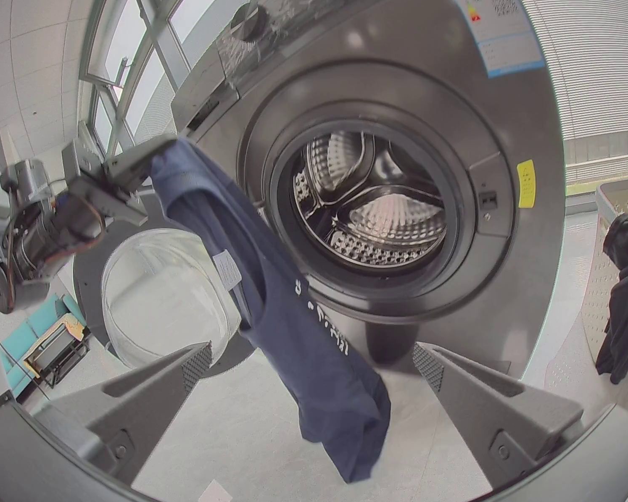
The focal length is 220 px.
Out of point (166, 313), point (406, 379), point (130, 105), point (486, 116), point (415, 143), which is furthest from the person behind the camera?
point (130, 105)

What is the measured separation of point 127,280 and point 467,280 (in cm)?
58.7

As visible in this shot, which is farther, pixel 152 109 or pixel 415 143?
pixel 152 109

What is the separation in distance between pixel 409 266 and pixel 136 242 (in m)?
0.52

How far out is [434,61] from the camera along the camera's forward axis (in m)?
0.15

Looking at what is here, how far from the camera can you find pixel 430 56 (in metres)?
0.15

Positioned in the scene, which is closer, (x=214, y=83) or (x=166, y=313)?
(x=214, y=83)

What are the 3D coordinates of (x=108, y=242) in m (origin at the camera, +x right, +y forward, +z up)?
(-0.384, 0.311, 0.009)

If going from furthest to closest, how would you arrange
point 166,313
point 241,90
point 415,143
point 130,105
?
point 130,105, point 166,313, point 241,90, point 415,143

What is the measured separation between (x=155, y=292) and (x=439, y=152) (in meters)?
0.52

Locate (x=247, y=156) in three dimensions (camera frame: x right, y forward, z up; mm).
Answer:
(-117, 354, 166)

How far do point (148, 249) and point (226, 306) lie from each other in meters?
0.18

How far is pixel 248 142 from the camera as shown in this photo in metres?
0.33

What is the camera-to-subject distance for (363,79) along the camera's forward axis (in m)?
0.20

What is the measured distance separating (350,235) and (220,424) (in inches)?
30.22

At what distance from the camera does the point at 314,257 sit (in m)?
0.46

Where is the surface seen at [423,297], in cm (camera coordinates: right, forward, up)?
(18.6, 34.9, -8.1)

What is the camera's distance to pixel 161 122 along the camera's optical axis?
4.859 ft

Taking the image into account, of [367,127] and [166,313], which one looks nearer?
[367,127]

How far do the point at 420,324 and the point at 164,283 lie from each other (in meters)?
0.49

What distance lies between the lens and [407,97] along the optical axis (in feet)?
0.64

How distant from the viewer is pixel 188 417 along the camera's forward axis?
0.63 metres

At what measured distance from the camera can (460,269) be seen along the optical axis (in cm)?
28.5
